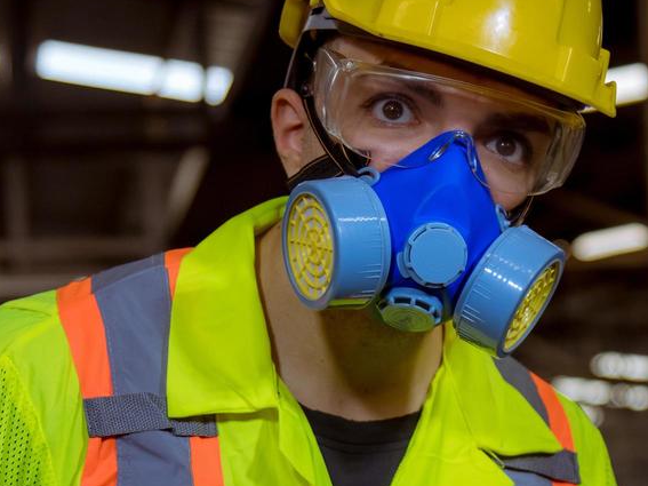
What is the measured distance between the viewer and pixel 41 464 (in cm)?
151

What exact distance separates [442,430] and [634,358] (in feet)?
66.1

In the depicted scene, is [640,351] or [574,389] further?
[574,389]

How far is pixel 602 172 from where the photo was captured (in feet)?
34.5

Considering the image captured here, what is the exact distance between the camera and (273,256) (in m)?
1.88

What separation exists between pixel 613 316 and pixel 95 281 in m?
16.5

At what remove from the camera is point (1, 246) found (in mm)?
12460

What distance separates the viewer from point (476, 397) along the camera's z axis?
1822mm

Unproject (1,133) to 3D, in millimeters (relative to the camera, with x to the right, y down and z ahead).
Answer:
(-2146, -718, 8358)

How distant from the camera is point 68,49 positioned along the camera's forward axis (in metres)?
9.97

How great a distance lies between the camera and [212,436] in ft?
5.25

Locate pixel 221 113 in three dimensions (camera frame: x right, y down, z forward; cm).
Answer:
(-65, -81, 789)

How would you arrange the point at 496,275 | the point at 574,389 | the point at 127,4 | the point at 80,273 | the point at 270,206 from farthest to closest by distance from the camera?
the point at 574,389, the point at 80,273, the point at 127,4, the point at 270,206, the point at 496,275

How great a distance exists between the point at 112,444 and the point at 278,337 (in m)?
0.33

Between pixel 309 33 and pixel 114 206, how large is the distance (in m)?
11.9

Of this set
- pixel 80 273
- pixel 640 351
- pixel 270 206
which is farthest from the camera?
pixel 640 351

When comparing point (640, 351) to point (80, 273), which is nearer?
point (80, 273)

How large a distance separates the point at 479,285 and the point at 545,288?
122 millimetres

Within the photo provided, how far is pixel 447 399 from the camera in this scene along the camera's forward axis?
5.87 ft

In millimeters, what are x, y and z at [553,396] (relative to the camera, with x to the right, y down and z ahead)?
(387, 257, 2005)

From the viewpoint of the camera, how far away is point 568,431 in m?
1.90

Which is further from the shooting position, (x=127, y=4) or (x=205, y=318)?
(x=127, y=4)

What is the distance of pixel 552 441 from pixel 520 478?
3.6 inches
